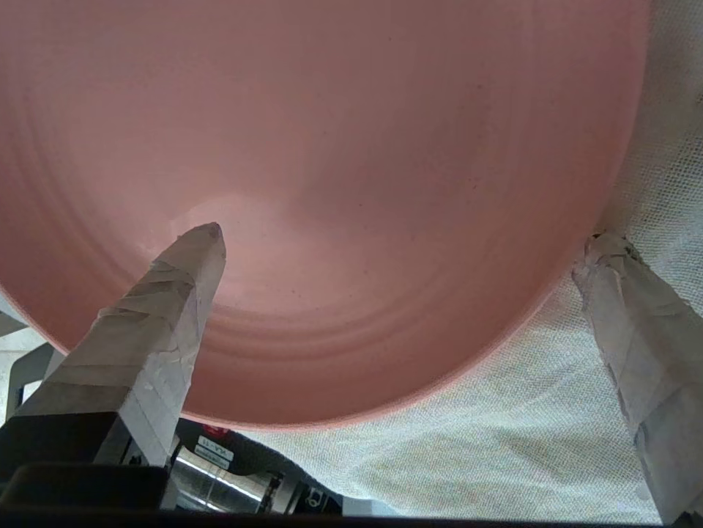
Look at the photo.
Operator: Judging from the image, how far is the surface at [229, 123] from the surface at [608, 267]?
Robot: 0.123 metres
Operator: As seen in the photo, which lies farther from the camera: the surface at [608, 267] or the surface at [608, 452]?
Robot: the surface at [608, 452]
Operator: What's the depth to the surface at [239, 58]?
Robot: 0.150 metres
Operator: Work out how far the surface at [369, 258] is from the camera's viewpoint.
Robot: 0.154 metres
Operator: The surface at [452, 504] — depth?
Robot: 0.170 metres
